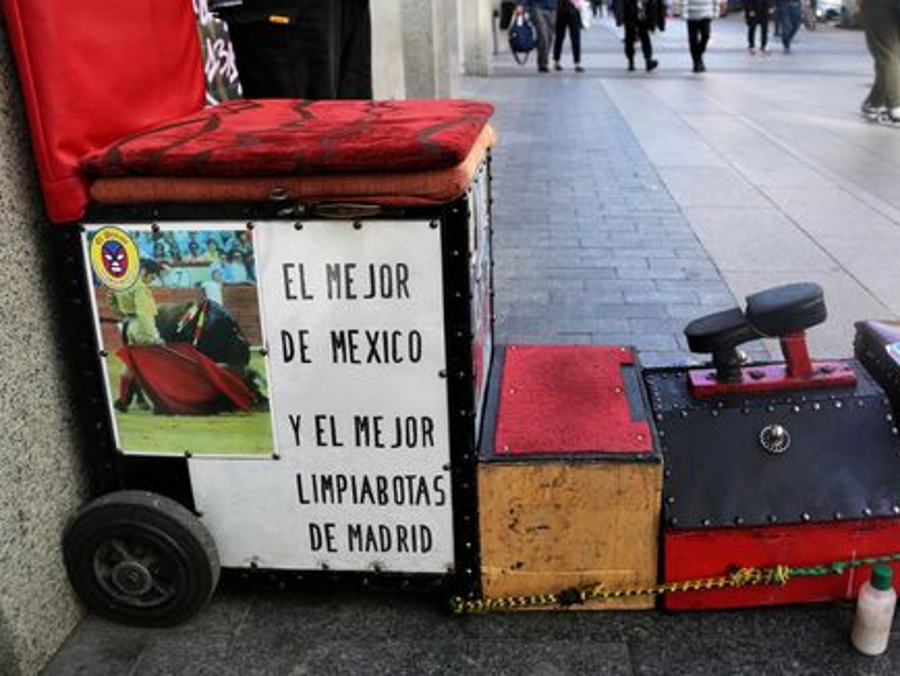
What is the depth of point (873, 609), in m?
2.061
